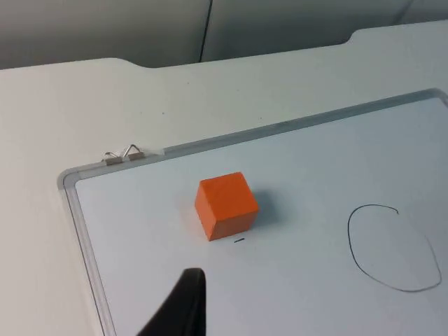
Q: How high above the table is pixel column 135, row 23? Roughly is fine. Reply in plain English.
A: Its height is 3 cm.
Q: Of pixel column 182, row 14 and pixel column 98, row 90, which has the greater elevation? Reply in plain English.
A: Pixel column 182, row 14 is higher.
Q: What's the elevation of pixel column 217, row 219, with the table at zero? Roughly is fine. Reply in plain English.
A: Its height is 6 cm.
